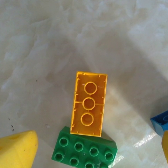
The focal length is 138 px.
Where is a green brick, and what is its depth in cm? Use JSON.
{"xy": [83, 151], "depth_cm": 14.0}
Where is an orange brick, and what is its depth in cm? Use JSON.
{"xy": [89, 103], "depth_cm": 14.4}
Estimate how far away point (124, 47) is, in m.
0.17
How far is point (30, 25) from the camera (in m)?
0.17
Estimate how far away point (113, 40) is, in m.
0.17
